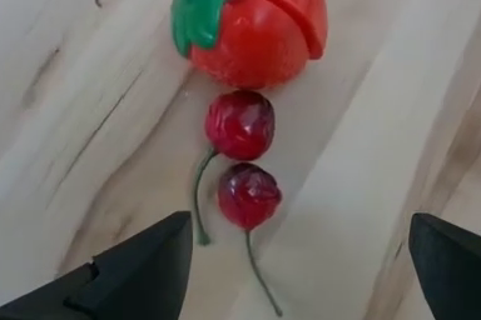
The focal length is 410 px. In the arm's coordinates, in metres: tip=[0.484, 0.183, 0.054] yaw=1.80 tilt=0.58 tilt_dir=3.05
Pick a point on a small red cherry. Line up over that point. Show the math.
Small red cherry: at (251, 196)
Spot straight below the gripper: (276, 232)
Offset right in the picture ≈ -0.012 m
Offset up in the picture ≈ 0.010 m
Picture right, in the arm's axes = (cos(yaw), sin(yaw)) = (cos(1.80), sin(1.80)) = (-0.227, 0.974)
Picture up, in the arm's axes = (-sin(yaw), cos(yaw)) = (-0.974, -0.227)
Move = offset right * picture right + offset up * picture up = -0.012 * (-0.227, 0.974) + 0.010 * (-0.974, -0.227) = (-0.007, -0.014) m
Goal = tip + move = (0.484, 0.183) + (-0.007, -0.014) = (0.477, 0.169) m
Distance to move = sqrt((-0.007)^2 + (-0.014)^2) = 0.016 m
Lined up before moving (within 0.02 m)? 0.016 < 0.02, so yes
